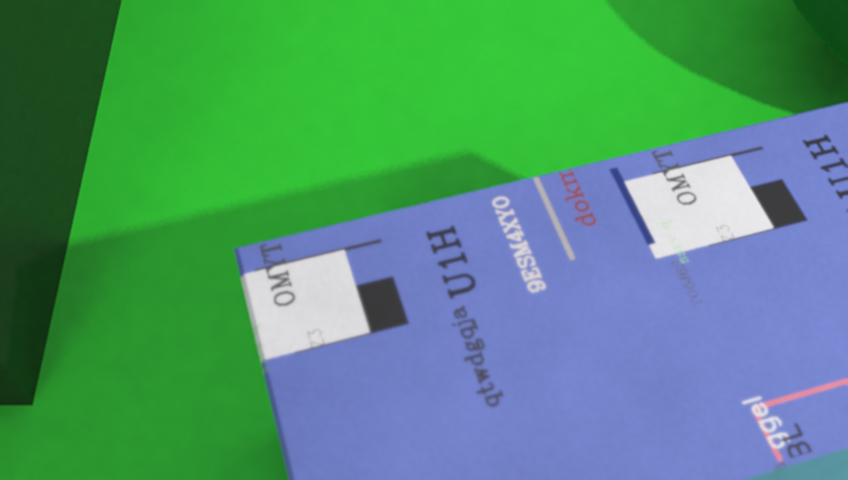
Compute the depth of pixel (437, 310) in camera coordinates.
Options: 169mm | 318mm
169mm
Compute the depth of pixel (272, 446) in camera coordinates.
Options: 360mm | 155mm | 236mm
236mm
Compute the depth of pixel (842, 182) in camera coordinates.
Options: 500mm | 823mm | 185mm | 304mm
185mm
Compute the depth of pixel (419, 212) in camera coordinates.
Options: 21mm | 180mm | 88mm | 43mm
180mm
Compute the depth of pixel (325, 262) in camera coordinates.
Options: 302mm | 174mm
174mm
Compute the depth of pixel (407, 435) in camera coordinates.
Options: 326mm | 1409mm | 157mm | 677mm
157mm
